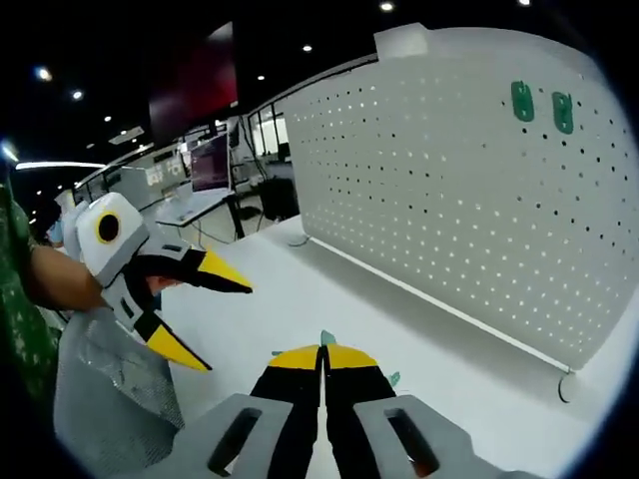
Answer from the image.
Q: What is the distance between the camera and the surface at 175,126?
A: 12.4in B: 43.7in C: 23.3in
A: C
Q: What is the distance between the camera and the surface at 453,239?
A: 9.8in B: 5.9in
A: A
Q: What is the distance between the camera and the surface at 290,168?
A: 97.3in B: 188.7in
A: A
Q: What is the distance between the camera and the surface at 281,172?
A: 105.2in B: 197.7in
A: A
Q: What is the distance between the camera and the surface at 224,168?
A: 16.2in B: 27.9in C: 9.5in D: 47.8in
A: B
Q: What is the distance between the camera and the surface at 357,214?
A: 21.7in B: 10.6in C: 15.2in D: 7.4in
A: C
